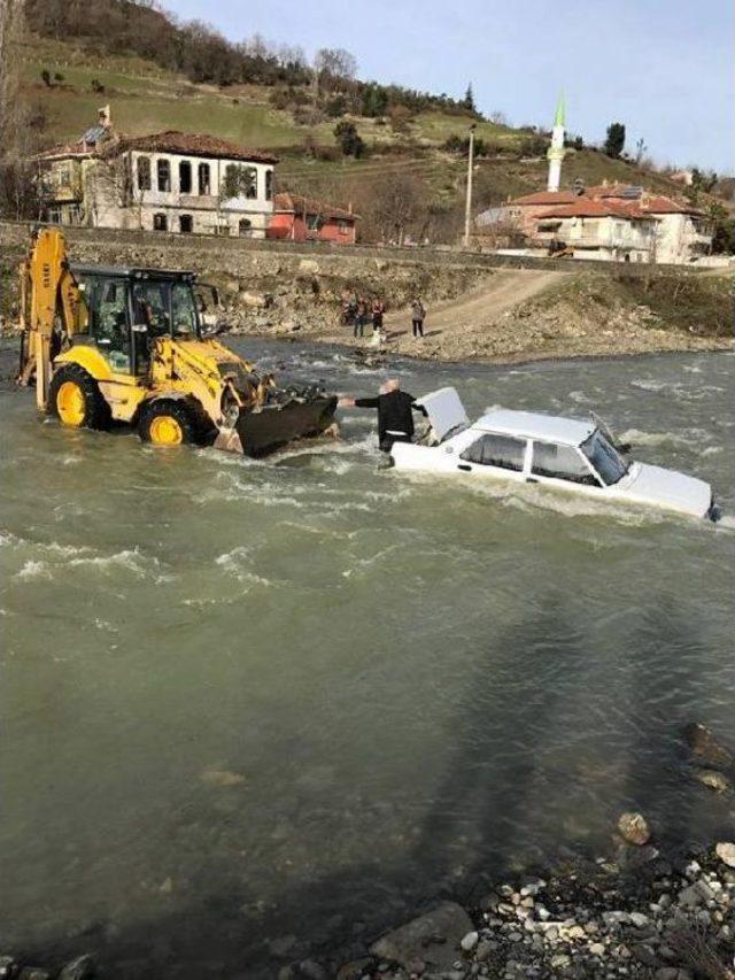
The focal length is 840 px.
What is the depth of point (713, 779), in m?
5.676
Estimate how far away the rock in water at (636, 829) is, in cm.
515.2
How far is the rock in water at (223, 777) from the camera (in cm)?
553.9
